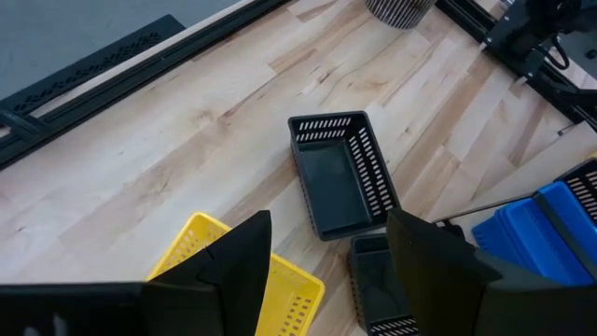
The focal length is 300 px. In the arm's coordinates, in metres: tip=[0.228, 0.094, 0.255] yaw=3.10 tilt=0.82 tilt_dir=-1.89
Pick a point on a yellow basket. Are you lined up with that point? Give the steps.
Yellow basket: pixel (295, 289)
Spot straight below the gripper: (244, 282)
Error right in the picture ≈ 0.057 m
Error up in the picture ≈ -0.008 m
Picture right, in the arm's axes = (cos(yaw), sin(yaw)) = (cos(3.10), sin(3.10)) = (-0.999, 0.042)
Picture up, in the arm's axes = (-sin(yaw), cos(yaw)) = (-0.042, -0.999)
Move = error right × picture right + error up × picture up = 0.057 × (-0.999, 0.042) + (-0.008) × (-0.042, -0.999) = (-0.057, 0.010) m
New position = tip + move = (0.228, 0.094) + (-0.057, 0.010) = (0.171, 0.104) m
Distance to move = √((-0.057)² + 0.010²) = 0.058 m
Lined up (within 0.02 m)? 0.058 ≥ 0.02, so no
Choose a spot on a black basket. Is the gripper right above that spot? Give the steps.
Black basket: pixel (384, 316)
Spot straight below the gripper: (244, 282)
Error right in the picture ≈ 0.173 m
Error up in the picture ≈ -0.036 m
Picture right, in the arm's axes = (cos(yaw), sin(yaw)) = (cos(3.10), sin(3.10)) = (-0.999, 0.042)
Picture up, in the arm's axes = (-sin(yaw), cos(yaw)) = (-0.042, -0.999)
Move = error right × picture right + error up × picture up = 0.173 × (-0.999, 0.042) + (-0.036) × (-0.042, -0.999) = (-0.171, 0.043) m
New position = tip + move = (0.228, 0.094) + (-0.171, 0.043) = (0.057, 0.137) m
Distance to move = √((-0.171)² + 0.043²) = 0.176 m
Lined up (within 0.02 m)? 0.176 ≥ 0.02, so no
